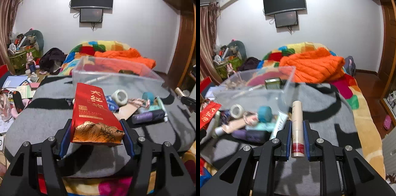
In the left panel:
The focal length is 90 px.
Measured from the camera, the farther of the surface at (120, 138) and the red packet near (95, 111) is the red packet near (95, 111).
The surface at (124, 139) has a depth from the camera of 9.0 cm.
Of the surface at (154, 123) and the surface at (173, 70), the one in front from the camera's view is the surface at (154, 123).
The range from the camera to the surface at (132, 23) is 127.8 cm.
